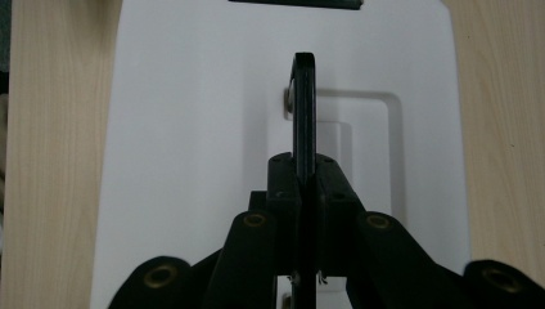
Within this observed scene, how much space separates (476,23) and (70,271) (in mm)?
494

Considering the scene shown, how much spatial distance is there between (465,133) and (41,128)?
43.2cm

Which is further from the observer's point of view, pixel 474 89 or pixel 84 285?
pixel 474 89

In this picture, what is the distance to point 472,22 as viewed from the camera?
31.3cm

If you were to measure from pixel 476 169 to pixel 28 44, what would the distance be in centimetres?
47.4

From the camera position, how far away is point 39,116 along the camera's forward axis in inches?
10.41

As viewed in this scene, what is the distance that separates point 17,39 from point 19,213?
0.17m

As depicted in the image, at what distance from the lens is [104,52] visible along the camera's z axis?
0.27m

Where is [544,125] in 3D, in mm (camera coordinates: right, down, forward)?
(304, -32, 311)

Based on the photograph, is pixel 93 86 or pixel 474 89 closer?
pixel 93 86

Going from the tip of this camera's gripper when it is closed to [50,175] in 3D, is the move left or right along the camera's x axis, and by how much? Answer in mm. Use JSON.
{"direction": "left", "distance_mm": 218}

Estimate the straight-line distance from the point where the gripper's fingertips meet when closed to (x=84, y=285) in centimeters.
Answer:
26.1

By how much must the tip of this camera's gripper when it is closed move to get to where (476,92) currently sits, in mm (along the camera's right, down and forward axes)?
(217, -75, 195)

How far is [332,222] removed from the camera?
0.07m

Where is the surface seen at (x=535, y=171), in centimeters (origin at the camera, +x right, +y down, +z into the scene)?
(28.9, 1.9, 30.5)

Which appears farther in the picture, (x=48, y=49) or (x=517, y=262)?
(x=517, y=262)

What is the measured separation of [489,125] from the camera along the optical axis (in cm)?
30.5

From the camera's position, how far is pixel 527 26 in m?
0.32

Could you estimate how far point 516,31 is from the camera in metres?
0.32

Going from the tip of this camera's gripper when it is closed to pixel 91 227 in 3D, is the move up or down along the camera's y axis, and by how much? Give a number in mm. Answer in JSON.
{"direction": "down", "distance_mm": 62}

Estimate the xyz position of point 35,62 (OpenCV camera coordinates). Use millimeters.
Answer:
(-229, -89, 269)

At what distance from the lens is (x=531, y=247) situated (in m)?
0.30

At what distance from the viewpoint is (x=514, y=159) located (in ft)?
1.00

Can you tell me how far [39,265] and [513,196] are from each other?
48.2cm

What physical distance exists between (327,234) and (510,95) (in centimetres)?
35.6
